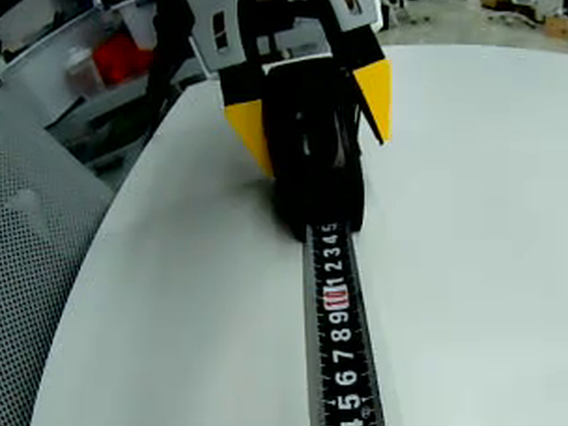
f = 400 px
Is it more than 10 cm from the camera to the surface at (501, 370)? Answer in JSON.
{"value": true}

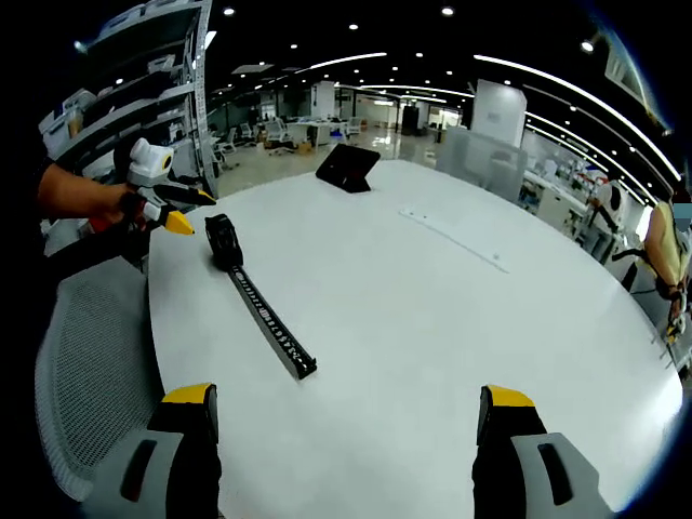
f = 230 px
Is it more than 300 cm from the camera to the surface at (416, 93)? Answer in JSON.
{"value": true}

